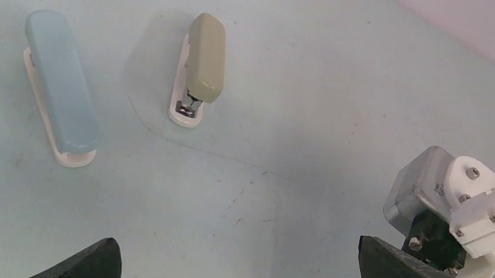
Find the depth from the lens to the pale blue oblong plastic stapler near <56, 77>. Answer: 28.1 cm
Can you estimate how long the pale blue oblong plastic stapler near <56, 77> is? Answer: 11.0 cm
